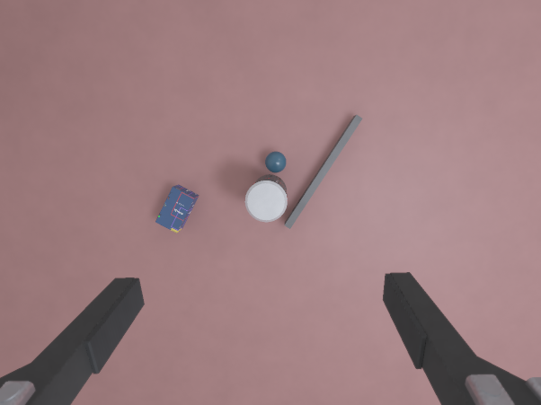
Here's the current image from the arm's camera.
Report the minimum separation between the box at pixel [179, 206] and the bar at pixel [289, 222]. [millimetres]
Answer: 176 mm.
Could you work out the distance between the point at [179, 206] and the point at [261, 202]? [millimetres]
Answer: 185 mm.
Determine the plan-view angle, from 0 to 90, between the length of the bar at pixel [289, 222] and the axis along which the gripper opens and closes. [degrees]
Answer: 56 degrees.
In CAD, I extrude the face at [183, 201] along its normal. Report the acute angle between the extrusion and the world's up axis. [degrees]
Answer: 0 degrees.
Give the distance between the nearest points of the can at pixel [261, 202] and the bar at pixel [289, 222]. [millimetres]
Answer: 25 mm.
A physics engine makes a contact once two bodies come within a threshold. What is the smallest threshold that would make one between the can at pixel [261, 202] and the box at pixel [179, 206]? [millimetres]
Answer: 106 mm.
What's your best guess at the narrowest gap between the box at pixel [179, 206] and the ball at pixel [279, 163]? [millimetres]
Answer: 145 mm.
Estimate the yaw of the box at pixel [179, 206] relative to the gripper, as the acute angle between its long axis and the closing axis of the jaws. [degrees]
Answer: 60 degrees.
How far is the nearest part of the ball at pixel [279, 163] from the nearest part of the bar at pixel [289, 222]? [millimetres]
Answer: 58 mm.
